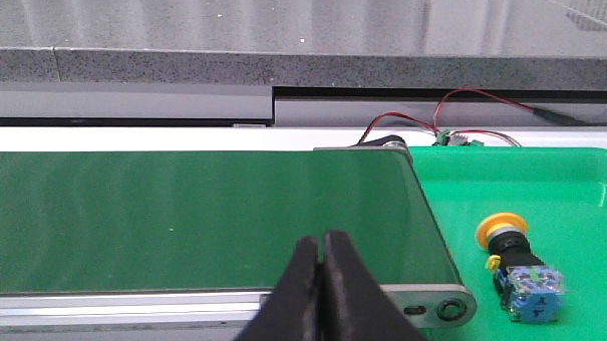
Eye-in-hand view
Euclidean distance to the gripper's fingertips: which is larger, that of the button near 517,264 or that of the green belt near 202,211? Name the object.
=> the button
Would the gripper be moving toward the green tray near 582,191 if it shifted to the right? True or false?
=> true
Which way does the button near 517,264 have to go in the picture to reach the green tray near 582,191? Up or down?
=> up
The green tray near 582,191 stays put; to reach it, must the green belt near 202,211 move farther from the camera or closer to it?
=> farther
